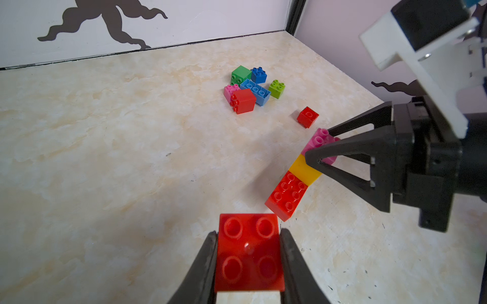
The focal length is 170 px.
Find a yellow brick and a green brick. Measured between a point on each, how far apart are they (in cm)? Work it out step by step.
Yellow brick: pixel (300, 169), depth ≈ 21.3 cm
Green brick: pixel (242, 73), depth ≈ 38.4 cm
Difference across the image ≈ 19.5 cm
Depth difference = 38.4 − 21.3 = 17.1 cm
Straight-line distance = √(difference across the image² + depth difference²) = √(19.5² + 17.1²) = 25.9 cm
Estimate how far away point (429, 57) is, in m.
0.107
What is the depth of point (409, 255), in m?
0.253
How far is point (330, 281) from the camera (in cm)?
21.5
